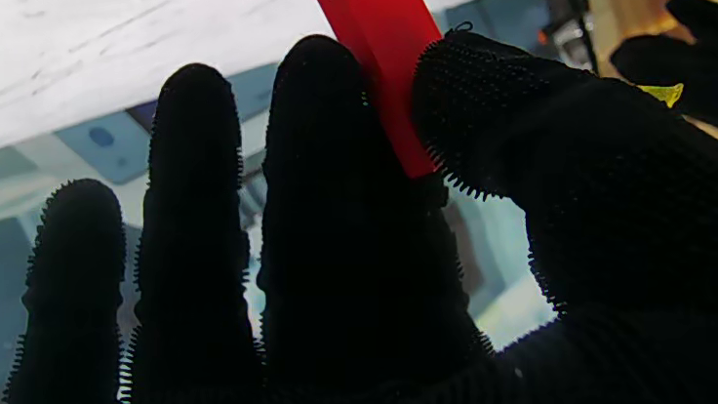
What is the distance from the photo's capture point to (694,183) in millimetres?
63

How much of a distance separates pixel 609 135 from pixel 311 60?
57 mm

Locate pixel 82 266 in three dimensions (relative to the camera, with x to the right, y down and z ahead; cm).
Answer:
(-6.5, 1.5, 12.4)

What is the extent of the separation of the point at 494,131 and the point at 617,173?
1.8 cm

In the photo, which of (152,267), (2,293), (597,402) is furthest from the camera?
(2,293)

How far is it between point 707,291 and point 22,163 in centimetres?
64.6

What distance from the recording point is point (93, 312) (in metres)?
0.122

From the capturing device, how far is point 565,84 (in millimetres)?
77

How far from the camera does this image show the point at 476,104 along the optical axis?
0.269 feet

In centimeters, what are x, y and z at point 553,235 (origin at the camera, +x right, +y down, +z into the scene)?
(2.5, 0.4, 7.2)

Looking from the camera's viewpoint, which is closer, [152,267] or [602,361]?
[602,361]

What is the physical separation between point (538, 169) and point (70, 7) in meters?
0.182

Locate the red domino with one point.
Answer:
[377,30]

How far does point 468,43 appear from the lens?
89mm

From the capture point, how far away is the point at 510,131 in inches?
3.06

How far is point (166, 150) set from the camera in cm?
11.7

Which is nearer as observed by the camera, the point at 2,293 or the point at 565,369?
the point at 565,369

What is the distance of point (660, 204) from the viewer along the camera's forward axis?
0.064m
